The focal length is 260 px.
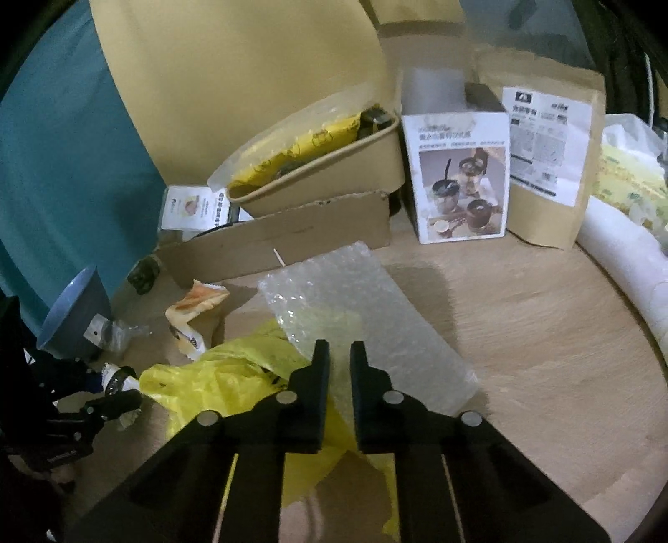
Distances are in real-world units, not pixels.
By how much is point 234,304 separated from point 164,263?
10.9 centimetres

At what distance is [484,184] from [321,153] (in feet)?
0.469

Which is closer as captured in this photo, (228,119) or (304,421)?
(304,421)

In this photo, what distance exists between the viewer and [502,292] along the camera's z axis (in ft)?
0.578

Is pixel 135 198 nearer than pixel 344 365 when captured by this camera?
No

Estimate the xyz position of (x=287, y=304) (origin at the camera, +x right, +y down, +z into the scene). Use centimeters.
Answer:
(-2.9, 1.5, 14.7)

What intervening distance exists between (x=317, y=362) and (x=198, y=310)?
132 mm

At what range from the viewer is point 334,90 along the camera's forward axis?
218 mm

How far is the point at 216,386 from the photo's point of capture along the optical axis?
0.337ft

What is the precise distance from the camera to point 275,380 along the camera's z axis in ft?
0.373

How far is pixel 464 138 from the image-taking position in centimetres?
16.3

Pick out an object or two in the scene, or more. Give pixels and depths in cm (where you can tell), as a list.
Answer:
- white carton (459, 180): 19.0 cm
- yellow bag (217, 376): 10.6 cm
- kraft pouch (547, 167)
- clear bubble-wrap sheet (376, 318)
- blue-grey bin (75, 318)

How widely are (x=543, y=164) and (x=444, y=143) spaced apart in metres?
0.100

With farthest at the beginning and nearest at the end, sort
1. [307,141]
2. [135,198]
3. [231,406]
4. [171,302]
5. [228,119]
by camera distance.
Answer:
[135,198]
[171,302]
[228,119]
[307,141]
[231,406]

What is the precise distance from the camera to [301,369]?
0.318ft

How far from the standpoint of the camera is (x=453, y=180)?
19.2 centimetres

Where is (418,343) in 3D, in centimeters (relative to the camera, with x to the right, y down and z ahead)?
(4.6, 3.6, 13.7)

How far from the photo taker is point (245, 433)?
0.204ft
